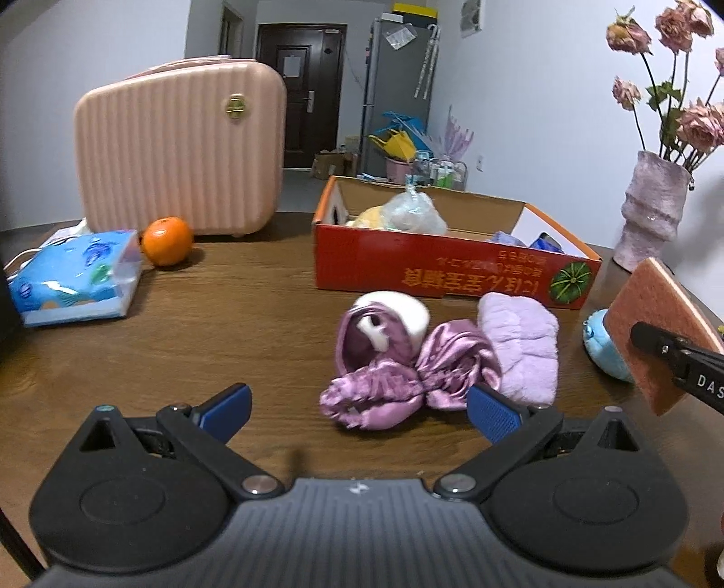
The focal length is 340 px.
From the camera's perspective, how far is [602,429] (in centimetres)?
7.3

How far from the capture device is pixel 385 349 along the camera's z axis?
0.211 meters

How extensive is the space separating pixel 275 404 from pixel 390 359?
0.275 ft

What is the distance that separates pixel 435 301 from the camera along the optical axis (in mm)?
348

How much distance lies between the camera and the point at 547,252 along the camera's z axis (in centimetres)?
31.8

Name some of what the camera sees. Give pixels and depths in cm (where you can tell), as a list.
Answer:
- white round puff [398,312]
- clear plastic bag [410,213]
- lilac fluffy cloth [521,348]: 22.1 cm

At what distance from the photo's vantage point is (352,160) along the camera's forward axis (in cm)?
389.0

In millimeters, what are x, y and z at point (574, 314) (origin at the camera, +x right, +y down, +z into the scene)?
(262, 14, 354)

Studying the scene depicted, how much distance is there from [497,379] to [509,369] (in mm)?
26

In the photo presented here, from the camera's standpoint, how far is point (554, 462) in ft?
0.199

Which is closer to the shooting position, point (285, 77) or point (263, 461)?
point (263, 461)

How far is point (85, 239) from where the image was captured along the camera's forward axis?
0.267 meters

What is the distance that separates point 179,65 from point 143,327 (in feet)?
1.251

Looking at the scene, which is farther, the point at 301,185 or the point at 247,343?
the point at 301,185

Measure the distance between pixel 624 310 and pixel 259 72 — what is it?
43.9 cm

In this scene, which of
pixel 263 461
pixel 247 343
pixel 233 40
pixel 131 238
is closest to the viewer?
pixel 263 461

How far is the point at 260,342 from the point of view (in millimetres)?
270

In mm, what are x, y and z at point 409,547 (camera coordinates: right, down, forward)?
(8, 39, 43)
